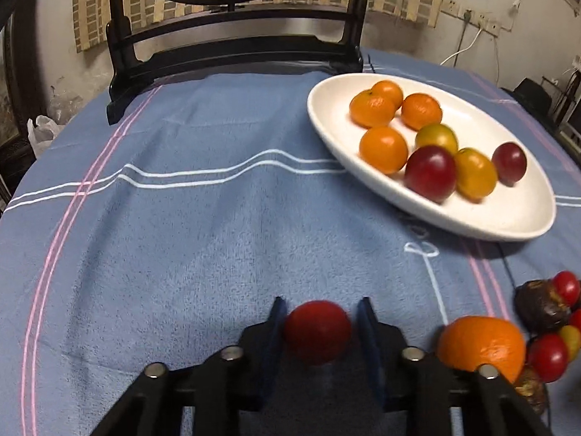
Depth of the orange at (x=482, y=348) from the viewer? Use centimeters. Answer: 8.4
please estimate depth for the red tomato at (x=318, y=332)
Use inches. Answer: 3.9
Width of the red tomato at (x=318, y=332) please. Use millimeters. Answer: 28
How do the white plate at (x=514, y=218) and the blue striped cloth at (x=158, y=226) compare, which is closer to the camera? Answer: blue striped cloth
